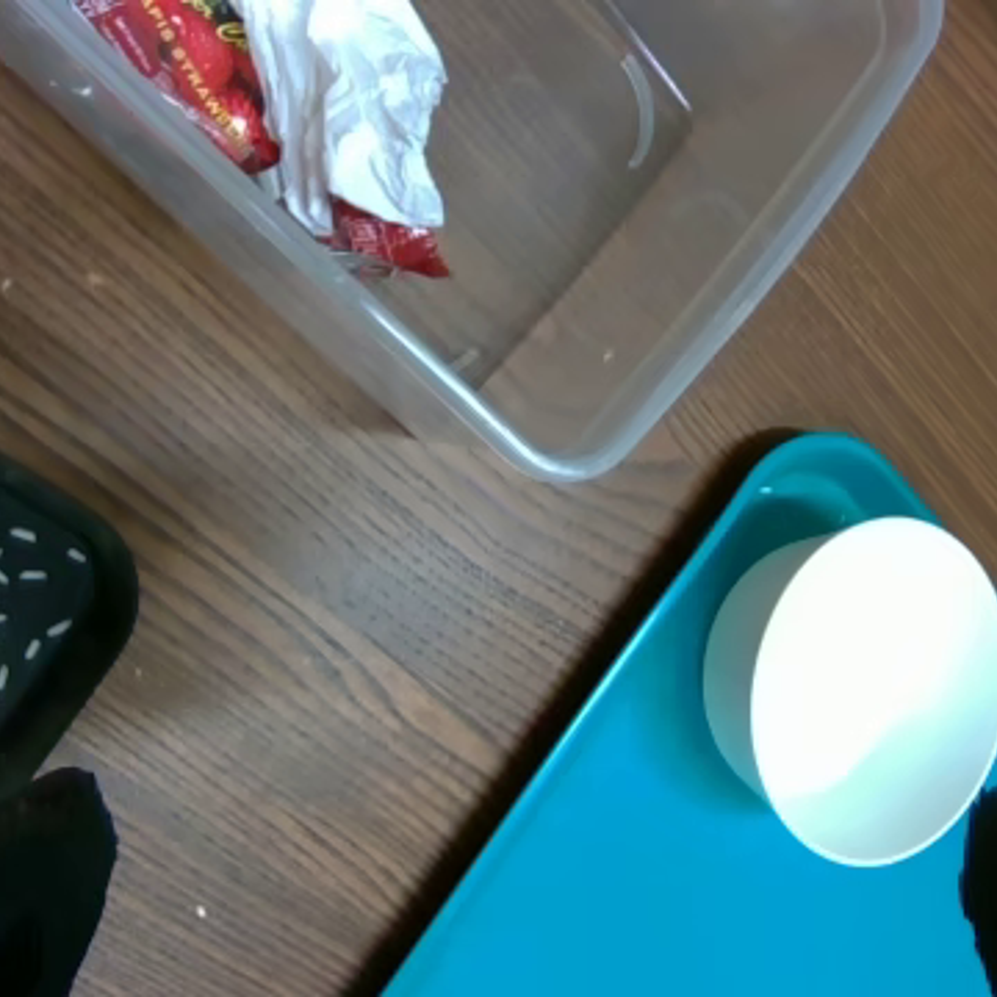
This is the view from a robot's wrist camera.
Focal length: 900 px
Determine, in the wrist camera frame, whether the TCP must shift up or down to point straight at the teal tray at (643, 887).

Down

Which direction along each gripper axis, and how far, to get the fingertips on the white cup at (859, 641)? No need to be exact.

5 in to the right, then 5 in down, then 8 in forward

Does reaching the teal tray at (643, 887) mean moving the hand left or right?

Right

